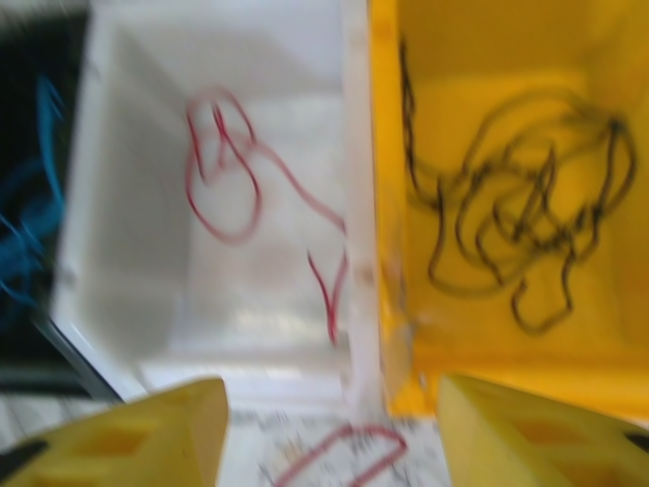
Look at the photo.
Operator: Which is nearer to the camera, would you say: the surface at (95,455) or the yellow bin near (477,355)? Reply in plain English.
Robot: In this photo, of the surface at (95,455) and the yellow bin near (477,355), the one closer to the camera is the surface at (95,455).
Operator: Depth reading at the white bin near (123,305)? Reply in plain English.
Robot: The camera sees the white bin near (123,305) at a depth of 0.169 m.
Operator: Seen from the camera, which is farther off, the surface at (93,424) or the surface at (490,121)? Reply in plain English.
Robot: Of the surface at (93,424) and the surface at (490,121), the one with the larger depth is the surface at (490,121).
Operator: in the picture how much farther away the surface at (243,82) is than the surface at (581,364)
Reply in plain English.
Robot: The surface at (243,82) sits deeper in the scene than the surface at (581,364), by 0.057 m.
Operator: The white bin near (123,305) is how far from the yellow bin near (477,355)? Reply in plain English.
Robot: The Euclidean distance from the yellow bin near (477,355) to the white bin near (123,305) measures 0.162 m.
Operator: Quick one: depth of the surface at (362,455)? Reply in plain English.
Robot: The camera is separated from the surface at (362,455) by 0.195 m.
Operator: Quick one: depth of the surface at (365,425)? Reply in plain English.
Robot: Seen from the camera, the surface at (365,425) lies at a depth of 0.196 m.
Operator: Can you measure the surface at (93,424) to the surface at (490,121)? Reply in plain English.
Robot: The direct distance between the surface at (93,424) and the surface at (490,121) works out to 0.212 m.
